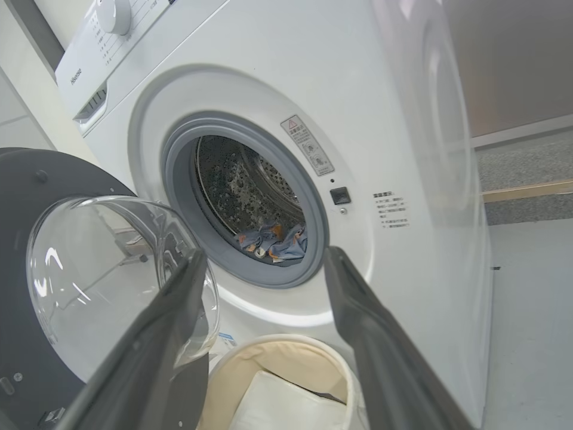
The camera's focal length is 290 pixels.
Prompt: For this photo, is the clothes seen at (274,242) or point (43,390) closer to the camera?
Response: Point (43,390)

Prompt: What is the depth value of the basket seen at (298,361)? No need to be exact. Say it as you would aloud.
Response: Fifty-nine centimetres

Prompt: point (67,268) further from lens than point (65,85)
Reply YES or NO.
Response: NO

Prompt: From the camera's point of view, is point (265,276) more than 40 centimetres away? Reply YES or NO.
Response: YES

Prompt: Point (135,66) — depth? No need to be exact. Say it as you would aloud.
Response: Thirty-nine centimetres

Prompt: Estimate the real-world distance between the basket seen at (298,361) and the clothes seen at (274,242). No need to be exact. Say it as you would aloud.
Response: Twenty-four centimetres

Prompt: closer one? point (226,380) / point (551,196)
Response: Point (226,380)

